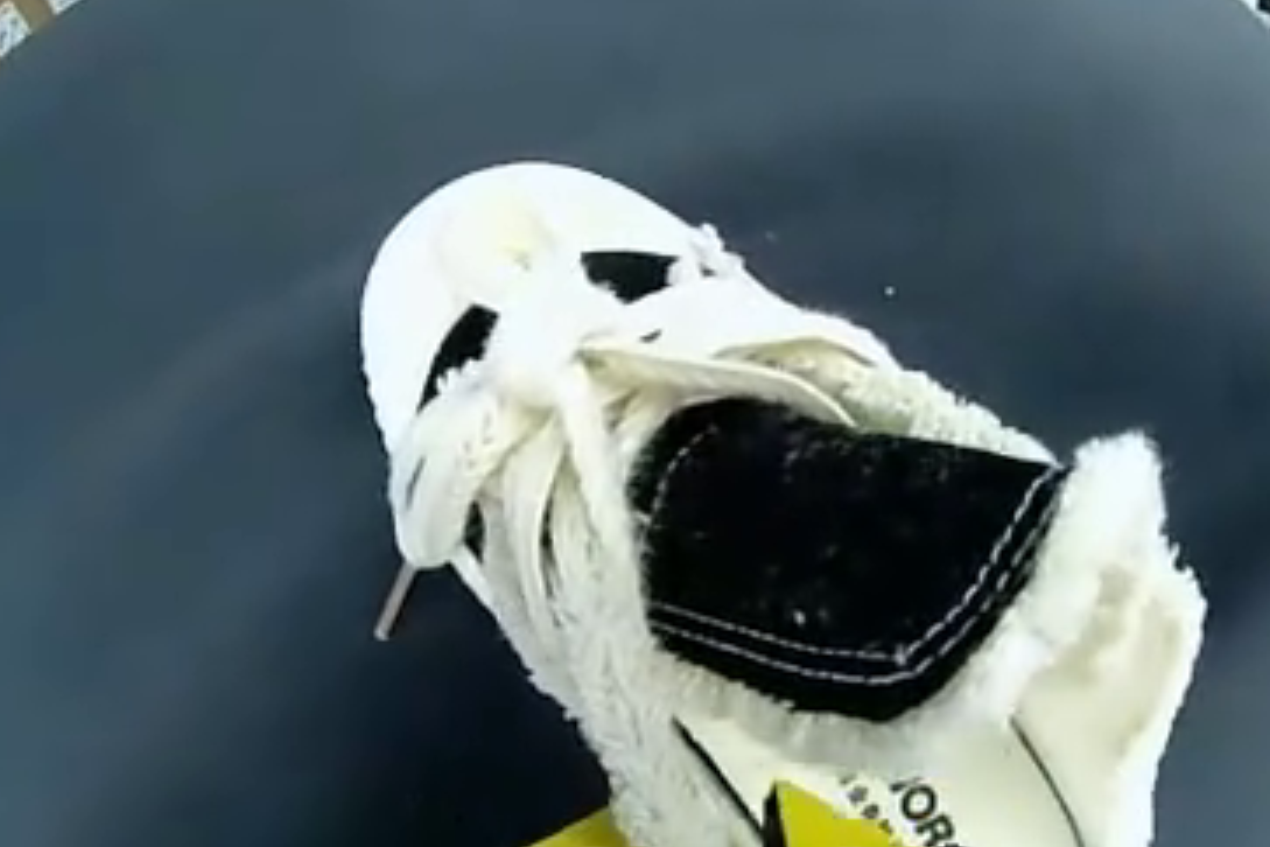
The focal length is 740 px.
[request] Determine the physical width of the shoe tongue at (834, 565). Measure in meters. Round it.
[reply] 0.03 m
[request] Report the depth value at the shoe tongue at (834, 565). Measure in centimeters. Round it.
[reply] 8 cm
